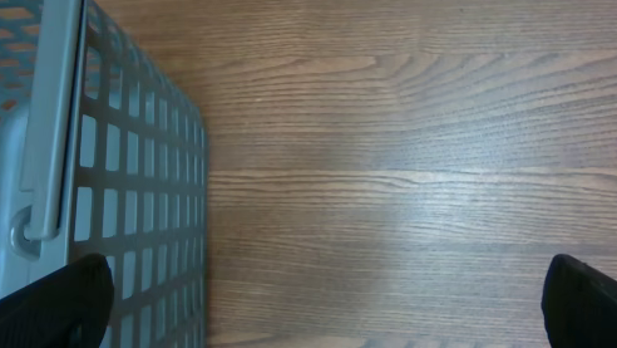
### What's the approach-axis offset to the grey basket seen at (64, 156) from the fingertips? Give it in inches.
2.7 in

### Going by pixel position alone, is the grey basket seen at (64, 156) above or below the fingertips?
above

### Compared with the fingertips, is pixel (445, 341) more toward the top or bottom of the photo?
bottom

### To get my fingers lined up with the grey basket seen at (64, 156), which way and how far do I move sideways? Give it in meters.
0.101 m to the left

